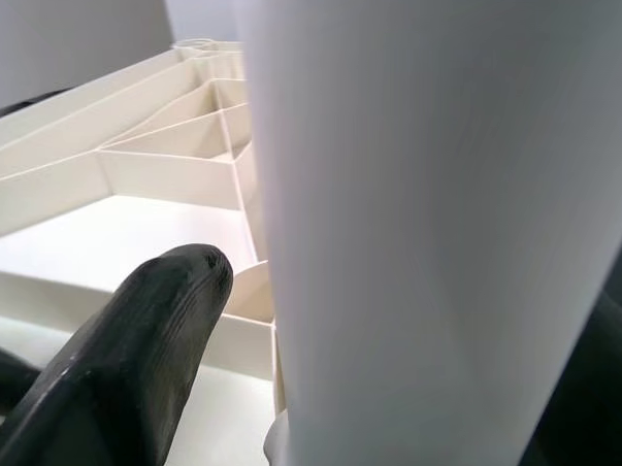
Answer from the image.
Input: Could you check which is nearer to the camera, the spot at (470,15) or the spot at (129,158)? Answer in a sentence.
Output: The spot at (470,15) is closer.
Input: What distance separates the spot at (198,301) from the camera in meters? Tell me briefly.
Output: Estimated at 0.074 m.
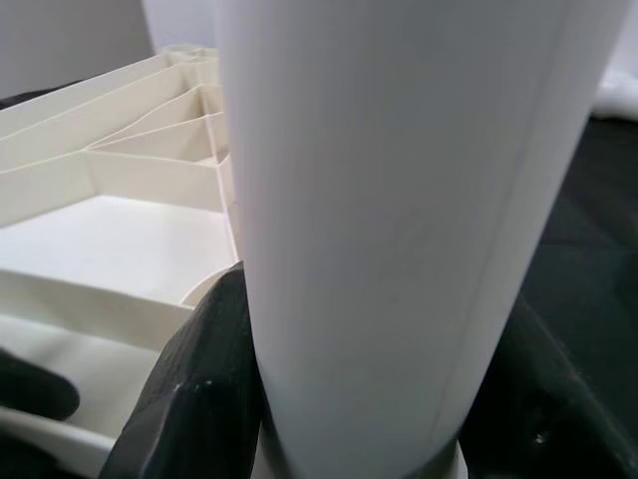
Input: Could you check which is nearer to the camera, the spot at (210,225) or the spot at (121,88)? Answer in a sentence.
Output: The spot at (210,225) is closer.
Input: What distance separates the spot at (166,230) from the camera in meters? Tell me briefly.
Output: Estimated at 0.251 m.
